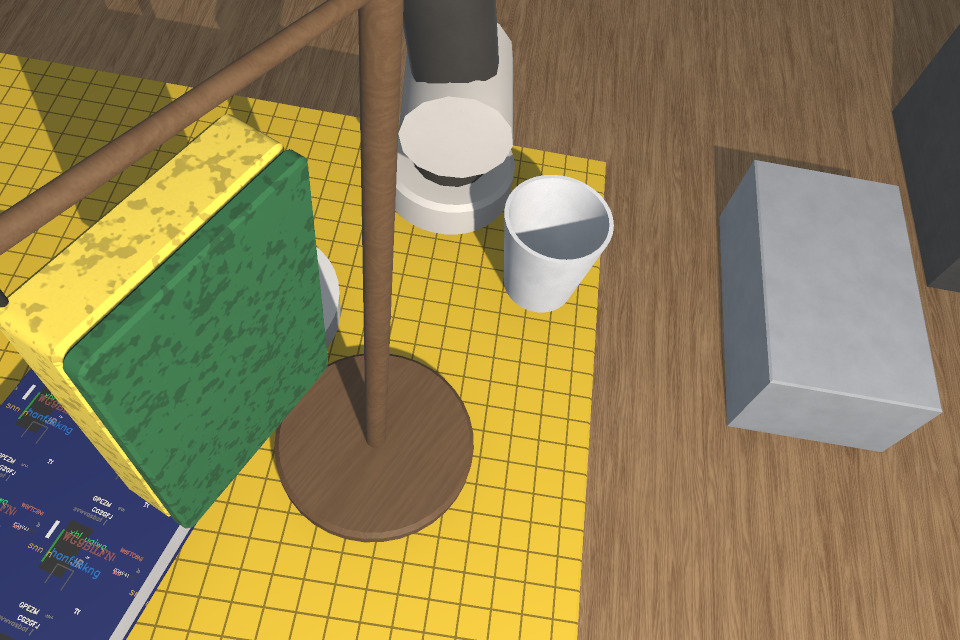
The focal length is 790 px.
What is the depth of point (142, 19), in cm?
197.4
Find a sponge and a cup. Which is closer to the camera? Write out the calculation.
Sponge: pixel (184, 317), depth ≈ 17.7 cm
Cup: pixel (552, 232), depth ≈ 58.5 cm
Comparison: 17.7 < 58.5
Closer: sponge
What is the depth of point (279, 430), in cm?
49.9
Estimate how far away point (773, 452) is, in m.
1.570
